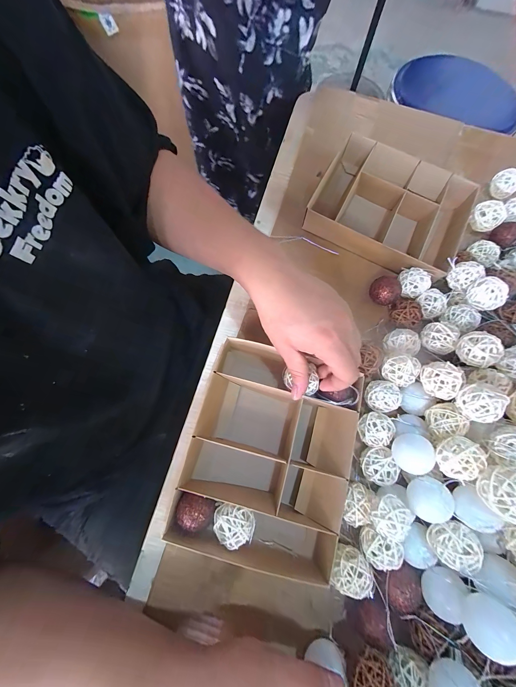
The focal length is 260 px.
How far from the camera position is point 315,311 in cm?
23.5

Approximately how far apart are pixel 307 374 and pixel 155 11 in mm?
1123

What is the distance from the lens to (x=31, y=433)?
226 millimetres

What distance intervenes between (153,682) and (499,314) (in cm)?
48.8

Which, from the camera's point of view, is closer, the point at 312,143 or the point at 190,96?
the point at 312,143

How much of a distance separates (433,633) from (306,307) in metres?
0.316

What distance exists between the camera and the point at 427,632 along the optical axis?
9.44 inches

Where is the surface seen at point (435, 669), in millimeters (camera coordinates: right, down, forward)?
(153, 282, 229)

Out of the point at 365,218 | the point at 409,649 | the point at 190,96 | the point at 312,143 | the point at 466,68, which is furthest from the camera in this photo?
the point at 466,68

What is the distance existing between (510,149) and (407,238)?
0.241 metres

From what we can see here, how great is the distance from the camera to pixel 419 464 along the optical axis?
0.265m

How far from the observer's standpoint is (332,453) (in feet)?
0.967

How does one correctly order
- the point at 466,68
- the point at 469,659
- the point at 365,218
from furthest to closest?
the point at 466,68
the point at 365,218
the point at 469,659

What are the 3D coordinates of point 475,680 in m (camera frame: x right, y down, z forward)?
(0.176, 0.274, 0.215)

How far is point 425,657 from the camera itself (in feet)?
0.787

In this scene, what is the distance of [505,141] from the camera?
1.492ft

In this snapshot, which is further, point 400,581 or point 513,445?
point 400,581

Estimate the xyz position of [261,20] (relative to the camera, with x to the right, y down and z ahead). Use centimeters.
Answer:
(0.5, -47.0, 38.5)

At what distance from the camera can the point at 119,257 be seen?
26.5 centimetres

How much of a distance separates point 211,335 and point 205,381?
105 millimetres

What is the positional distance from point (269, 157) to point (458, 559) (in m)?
0.728

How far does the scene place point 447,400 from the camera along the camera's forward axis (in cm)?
28.4

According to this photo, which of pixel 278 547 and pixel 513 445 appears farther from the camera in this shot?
pixel 278 547
